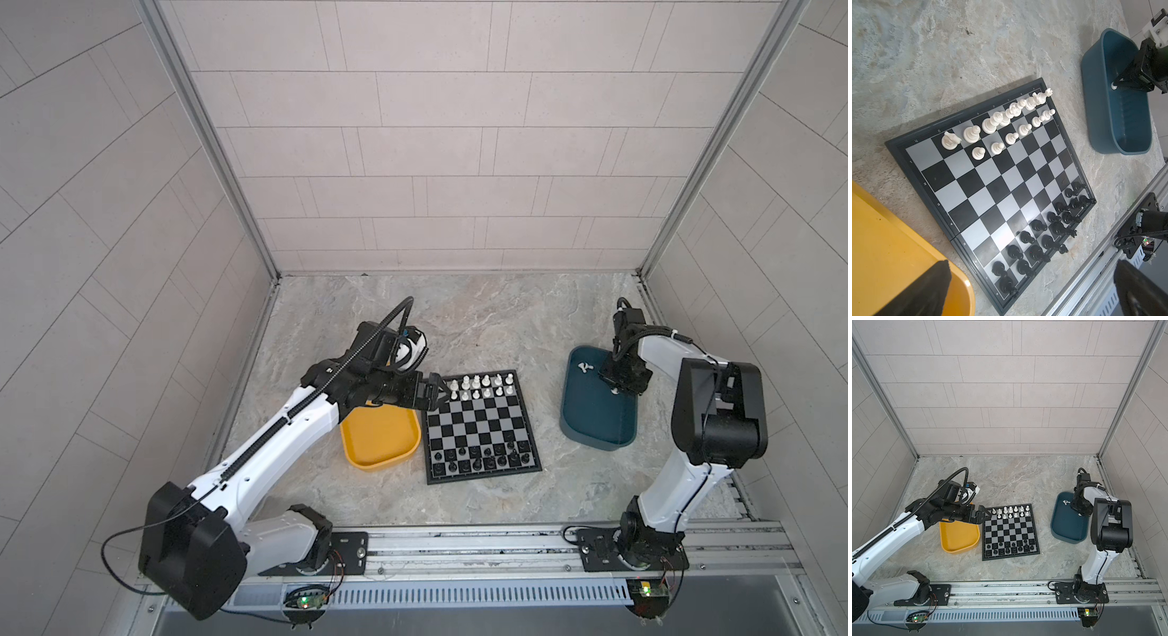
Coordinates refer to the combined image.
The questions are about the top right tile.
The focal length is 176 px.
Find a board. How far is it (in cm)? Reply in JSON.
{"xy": [996, 188], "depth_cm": 25.1}
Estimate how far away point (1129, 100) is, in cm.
46.4
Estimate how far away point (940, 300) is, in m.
0.081
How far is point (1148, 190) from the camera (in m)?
0.523
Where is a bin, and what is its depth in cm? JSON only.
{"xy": [1132, 128], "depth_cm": 46.3}
